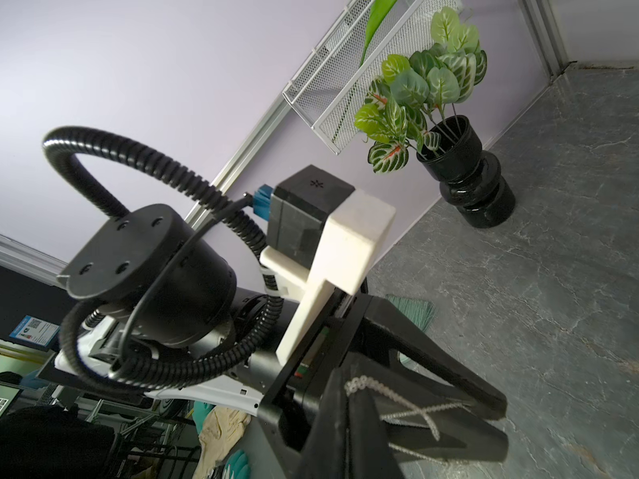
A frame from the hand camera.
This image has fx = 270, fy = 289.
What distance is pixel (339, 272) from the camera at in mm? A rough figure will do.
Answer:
103
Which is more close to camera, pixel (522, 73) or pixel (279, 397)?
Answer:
pixel (279, 397)
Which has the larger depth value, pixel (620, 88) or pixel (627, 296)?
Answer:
pixel (620, 88)
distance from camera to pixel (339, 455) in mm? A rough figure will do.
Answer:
61
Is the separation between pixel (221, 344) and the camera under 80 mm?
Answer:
No.
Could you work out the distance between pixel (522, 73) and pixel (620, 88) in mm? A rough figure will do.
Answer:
186
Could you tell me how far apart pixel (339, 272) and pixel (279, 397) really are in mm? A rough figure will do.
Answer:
70
